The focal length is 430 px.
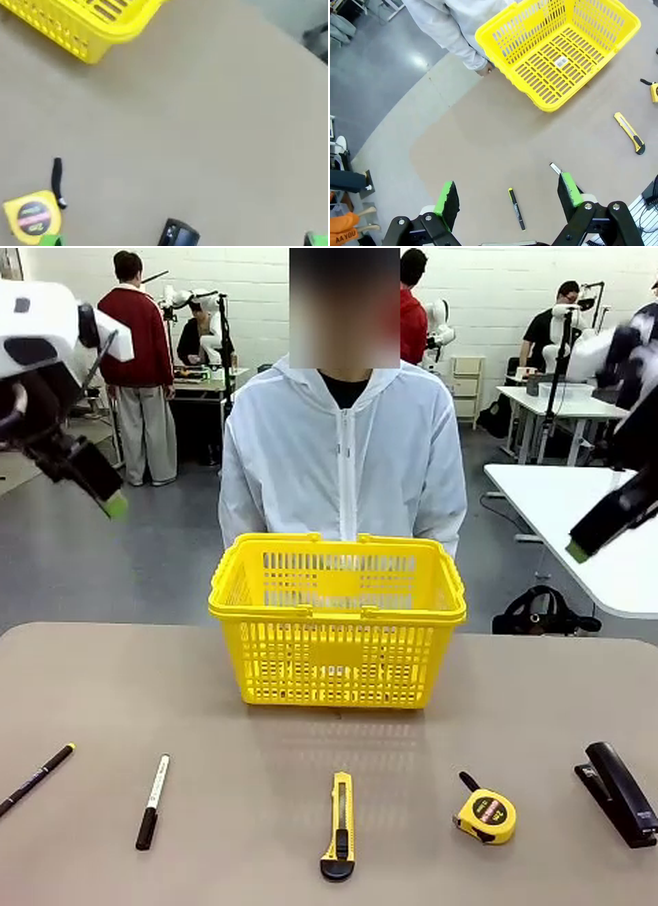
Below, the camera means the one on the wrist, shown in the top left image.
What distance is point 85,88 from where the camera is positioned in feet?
1.768

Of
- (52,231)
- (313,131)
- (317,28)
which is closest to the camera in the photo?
(52,231)

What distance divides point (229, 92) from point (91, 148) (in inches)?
8.04

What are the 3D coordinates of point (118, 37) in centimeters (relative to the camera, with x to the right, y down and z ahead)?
(-3.9, -7.2, 36.3)

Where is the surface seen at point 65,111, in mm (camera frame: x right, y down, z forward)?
(-122, -14, 526)

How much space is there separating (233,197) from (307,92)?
20.1 centimetres

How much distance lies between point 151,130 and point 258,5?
1.398 metres

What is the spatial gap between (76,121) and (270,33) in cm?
31.4

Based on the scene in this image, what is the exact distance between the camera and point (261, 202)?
22.51 inches

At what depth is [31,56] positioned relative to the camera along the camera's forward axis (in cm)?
52.9

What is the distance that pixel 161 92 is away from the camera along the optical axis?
56.5 centimetres

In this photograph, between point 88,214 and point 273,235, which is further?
point 273,235

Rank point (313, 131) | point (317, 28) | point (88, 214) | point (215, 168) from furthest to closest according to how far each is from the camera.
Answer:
point (317, 28) > point (313, 131) > point (215, 168) > point (88, 214)

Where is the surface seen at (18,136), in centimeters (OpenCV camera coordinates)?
(-17.6, 1.7, 50.5)

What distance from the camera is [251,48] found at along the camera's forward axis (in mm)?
615

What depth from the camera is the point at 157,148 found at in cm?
54.8

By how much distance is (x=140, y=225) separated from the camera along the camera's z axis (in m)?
0.522

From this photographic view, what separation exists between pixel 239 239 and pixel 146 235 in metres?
0.126

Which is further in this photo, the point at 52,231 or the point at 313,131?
the point at 313,131

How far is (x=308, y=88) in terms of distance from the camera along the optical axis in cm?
62.9

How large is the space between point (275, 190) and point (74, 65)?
0.317 meters

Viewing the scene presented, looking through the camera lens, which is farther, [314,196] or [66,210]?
[314,196]

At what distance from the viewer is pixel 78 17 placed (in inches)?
14.11
